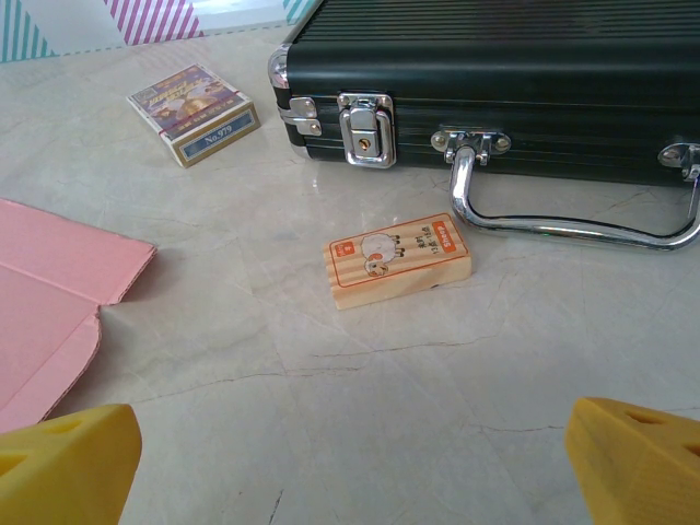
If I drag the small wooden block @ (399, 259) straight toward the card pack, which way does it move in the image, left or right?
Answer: Left
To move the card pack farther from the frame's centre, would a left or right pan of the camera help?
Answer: Right
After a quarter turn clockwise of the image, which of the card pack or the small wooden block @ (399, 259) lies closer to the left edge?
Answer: The small wooden block
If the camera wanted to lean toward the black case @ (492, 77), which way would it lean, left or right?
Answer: Right
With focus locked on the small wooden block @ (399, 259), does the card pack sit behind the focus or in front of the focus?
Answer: Behind the focus
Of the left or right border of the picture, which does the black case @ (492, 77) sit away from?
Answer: Left
